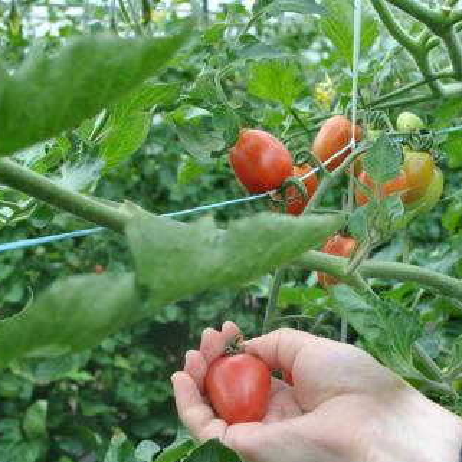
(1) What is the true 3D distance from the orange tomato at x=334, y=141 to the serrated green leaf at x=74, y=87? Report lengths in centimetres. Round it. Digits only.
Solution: 39
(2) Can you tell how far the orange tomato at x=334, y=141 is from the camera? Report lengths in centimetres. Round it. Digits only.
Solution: 84
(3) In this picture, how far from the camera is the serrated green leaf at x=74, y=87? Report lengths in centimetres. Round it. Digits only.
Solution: 47
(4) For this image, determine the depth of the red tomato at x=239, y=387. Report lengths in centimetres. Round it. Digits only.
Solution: 68
